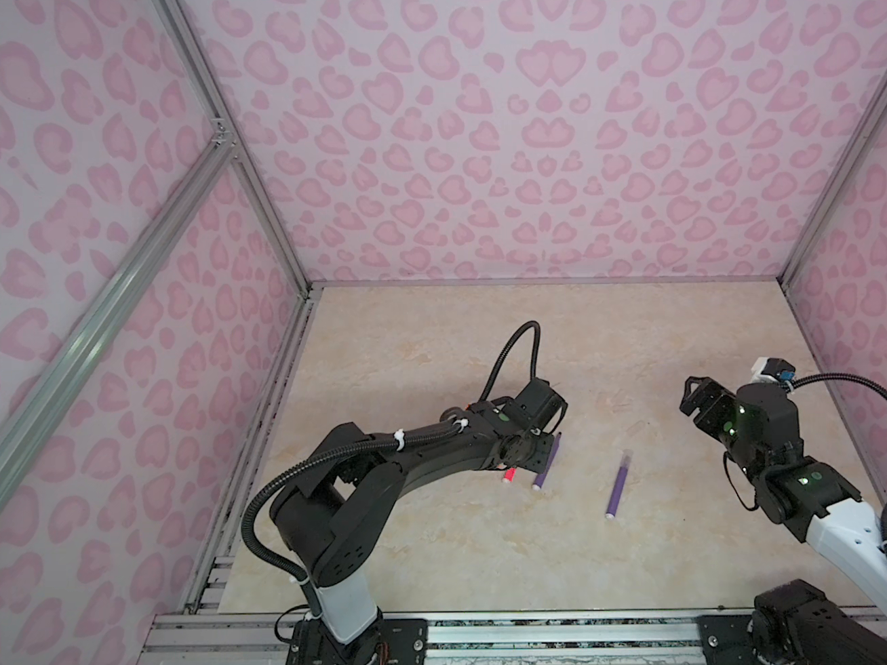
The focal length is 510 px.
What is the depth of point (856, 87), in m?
0.91
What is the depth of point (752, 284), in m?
1.24
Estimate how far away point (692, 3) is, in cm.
82.2
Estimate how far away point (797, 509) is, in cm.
56.2
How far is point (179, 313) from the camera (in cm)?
84.9
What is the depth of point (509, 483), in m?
0.91
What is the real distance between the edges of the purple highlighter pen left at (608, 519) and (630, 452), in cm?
13.3
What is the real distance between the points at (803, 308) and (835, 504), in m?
0.79
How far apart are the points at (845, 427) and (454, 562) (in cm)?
80.6
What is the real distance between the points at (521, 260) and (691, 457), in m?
0.58
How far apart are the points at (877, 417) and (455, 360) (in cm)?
84.5
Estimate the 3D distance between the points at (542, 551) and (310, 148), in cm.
86.2
